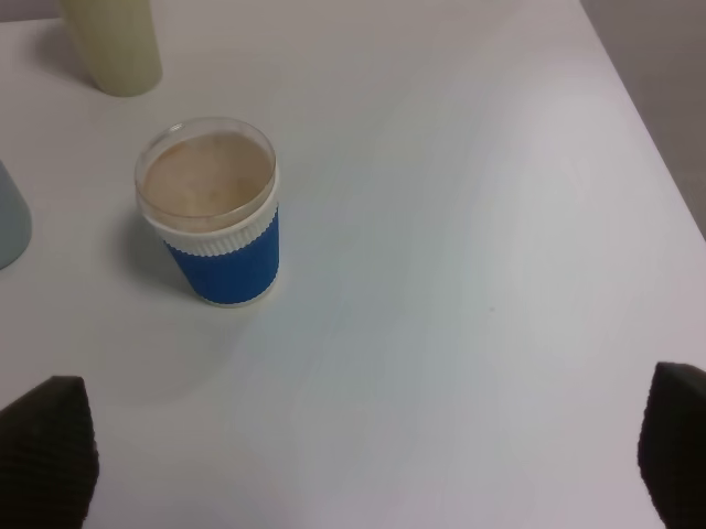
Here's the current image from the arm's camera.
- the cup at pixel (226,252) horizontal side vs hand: Left
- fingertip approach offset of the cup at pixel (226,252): 22.3 centimetres
